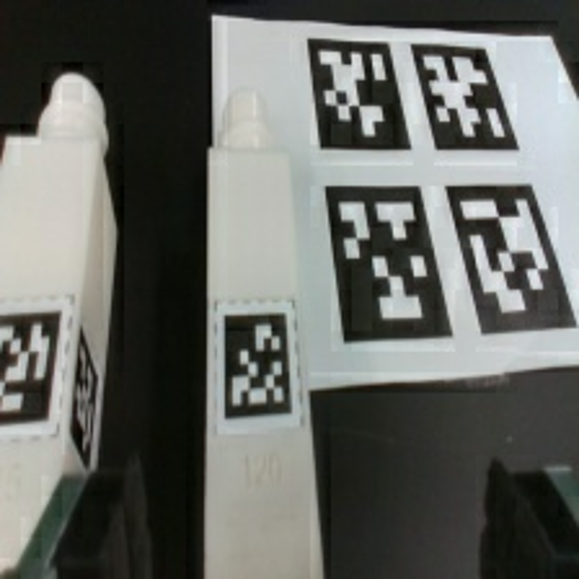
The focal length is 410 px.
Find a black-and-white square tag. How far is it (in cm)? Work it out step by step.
Pixel: (357, 99)
Edge pixels: (316, 99), (396, 90)
Apparent span = √((396 - 316)² + (99 - 90)²) = 81 px
Physical span ≈ 4.6 cm
Depth = focal length × physical span / apparent span = 410 × 4.6 / 81 = 23.3 cm
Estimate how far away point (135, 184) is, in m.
0.183
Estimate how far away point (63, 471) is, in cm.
11.0
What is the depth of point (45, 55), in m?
0.204
